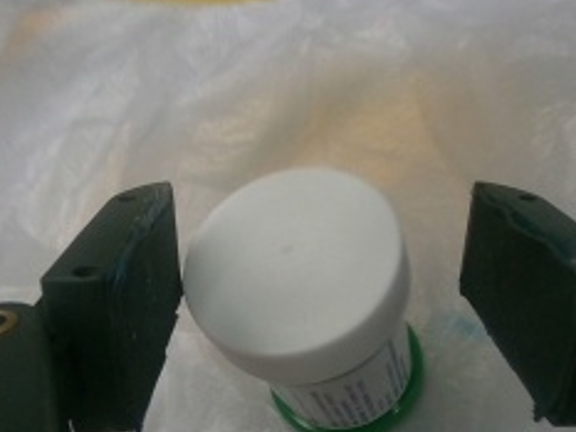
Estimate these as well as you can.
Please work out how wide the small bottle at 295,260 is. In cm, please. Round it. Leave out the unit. 3
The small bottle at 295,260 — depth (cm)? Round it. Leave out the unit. 9
